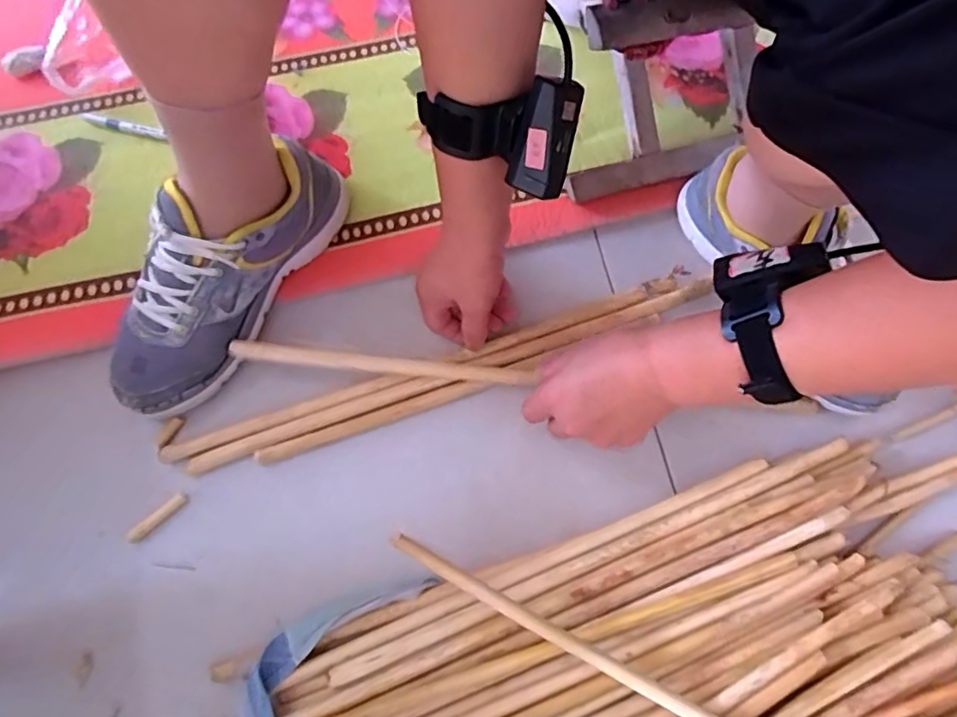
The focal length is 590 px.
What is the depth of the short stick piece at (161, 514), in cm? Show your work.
Edge pixels: (128, 541), (187, 495)
Actual size ≈ 5.7 cm
Apparent size = √((187 - 128)² + (541 - 495)²) = 75 px
Distance = focal length × actual size / apparent size = 590 × 5.7 / 75 = 44.8 cm
